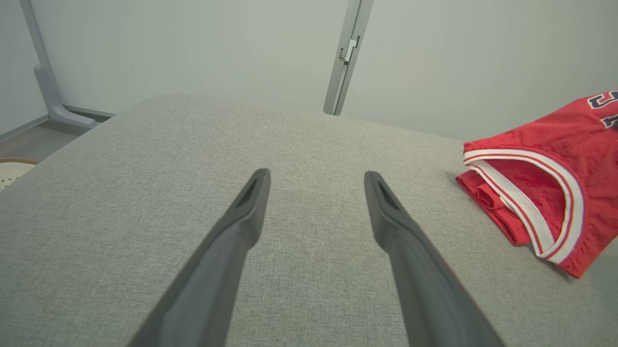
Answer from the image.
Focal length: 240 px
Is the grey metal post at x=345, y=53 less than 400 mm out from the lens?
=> No.
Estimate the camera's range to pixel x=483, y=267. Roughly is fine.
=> 235 mm.
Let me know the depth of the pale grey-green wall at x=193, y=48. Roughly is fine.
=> 669 mm.
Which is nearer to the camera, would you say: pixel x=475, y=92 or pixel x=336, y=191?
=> Pixel x=336, y=191.
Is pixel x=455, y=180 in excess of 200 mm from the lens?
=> Yes.
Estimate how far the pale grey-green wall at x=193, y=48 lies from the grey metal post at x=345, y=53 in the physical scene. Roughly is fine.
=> 441 mm.
